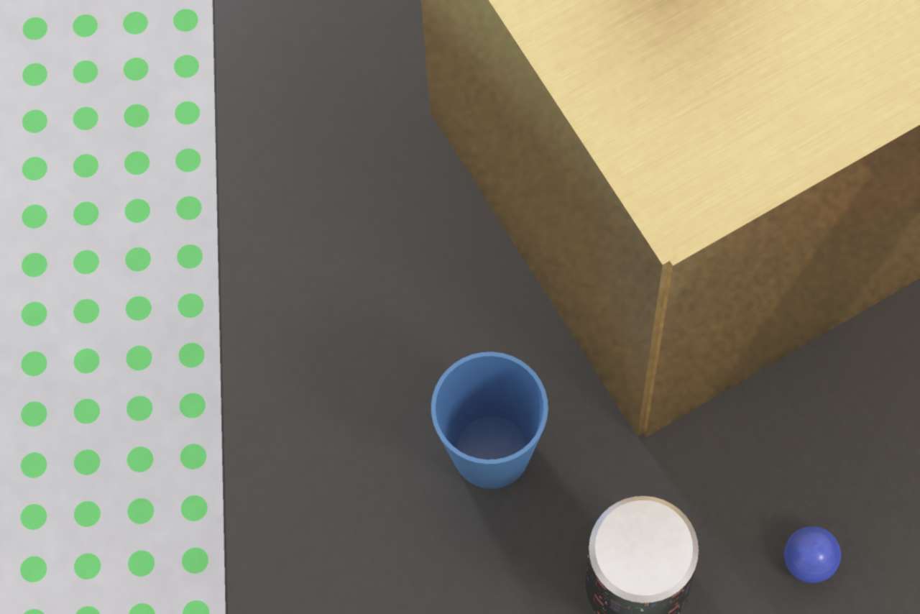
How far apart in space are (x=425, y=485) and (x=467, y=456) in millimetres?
115

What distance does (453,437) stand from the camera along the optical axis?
191.1 cm

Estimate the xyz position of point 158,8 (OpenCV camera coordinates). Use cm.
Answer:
(-34.5, -34.2, 303.4)

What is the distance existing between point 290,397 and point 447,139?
233mm

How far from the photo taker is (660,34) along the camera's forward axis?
1.629 metres

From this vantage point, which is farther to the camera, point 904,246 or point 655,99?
point 904,246

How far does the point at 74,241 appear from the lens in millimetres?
2944

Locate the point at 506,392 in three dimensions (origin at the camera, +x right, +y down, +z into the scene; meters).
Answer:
(0.033, 0.061, 1.889)

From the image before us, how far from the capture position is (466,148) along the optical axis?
1.958m

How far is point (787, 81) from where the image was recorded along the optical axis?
1.617 metres

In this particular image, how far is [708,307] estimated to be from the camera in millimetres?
1708

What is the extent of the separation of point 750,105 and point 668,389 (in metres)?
0.292

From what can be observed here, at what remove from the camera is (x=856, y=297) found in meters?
1.908

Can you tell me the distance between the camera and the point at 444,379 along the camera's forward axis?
6.013 feet

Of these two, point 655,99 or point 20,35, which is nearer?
point 655,99

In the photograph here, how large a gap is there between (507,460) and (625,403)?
132 millimetres

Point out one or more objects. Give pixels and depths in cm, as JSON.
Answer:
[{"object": "can", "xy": [641, 558], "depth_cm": 178.8}, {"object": "ball", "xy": [812, 554], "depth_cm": 185.9}]

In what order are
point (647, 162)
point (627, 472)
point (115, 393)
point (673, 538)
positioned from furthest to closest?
point (115, 393)
point (627, 472)
point (673, 538)
point (647, 162)
